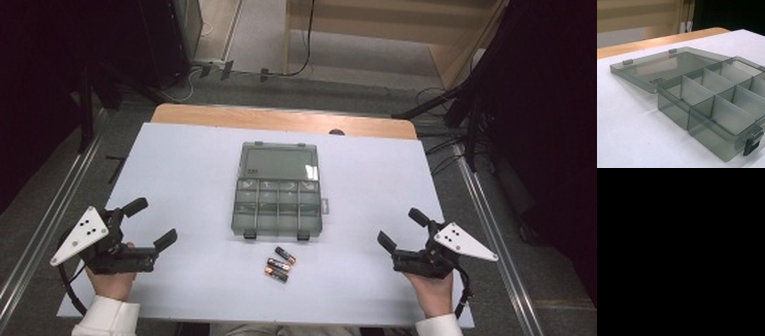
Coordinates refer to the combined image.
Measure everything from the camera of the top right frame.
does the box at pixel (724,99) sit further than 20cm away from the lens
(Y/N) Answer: Y
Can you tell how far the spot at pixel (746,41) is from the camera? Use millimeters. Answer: The spot at pixel (746,41) sits about 652mm away.
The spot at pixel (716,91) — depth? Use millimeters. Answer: 348mm.
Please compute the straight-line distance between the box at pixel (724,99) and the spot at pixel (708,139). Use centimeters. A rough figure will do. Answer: About 6cm.
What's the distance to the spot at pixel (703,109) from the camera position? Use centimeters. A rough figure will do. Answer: Roughly 29cm from the viewpoint.
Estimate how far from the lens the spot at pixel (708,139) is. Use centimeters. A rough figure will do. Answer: The depth is 27cm.
